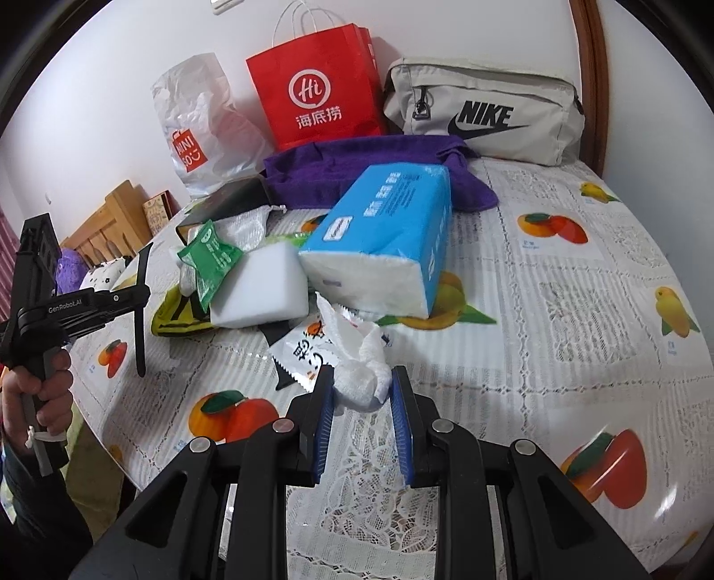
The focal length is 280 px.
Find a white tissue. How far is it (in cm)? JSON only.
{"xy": [363, 373], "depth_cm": 11.5}
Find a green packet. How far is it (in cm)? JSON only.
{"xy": [209, 254], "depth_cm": 21.7}
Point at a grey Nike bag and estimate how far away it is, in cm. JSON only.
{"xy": [521, 115], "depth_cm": 30.9}
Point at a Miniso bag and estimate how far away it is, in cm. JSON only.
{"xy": [214, 146], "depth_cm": 42.9}
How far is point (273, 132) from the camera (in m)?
0.483
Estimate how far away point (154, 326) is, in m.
0.222
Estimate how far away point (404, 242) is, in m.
0.167
